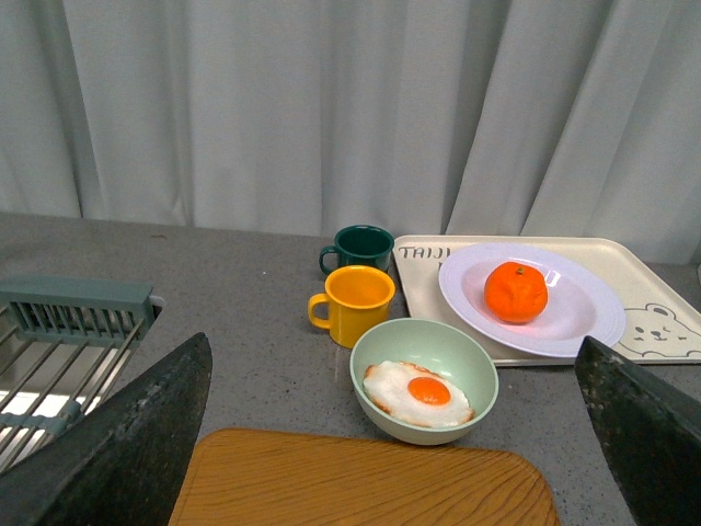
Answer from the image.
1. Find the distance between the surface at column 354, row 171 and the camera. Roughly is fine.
26 inches
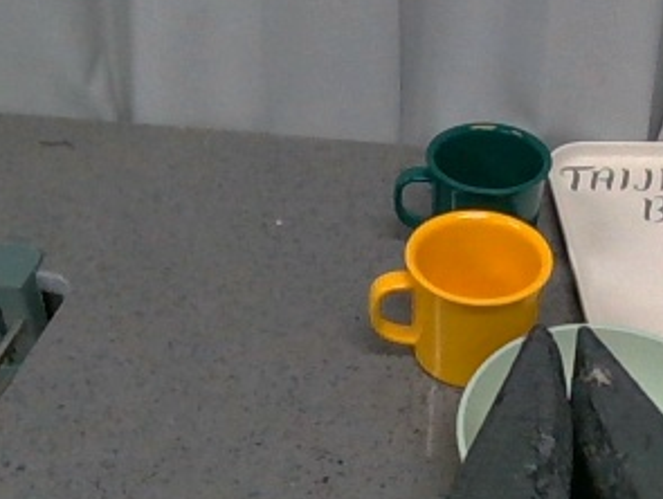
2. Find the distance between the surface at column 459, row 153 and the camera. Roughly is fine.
23 inches
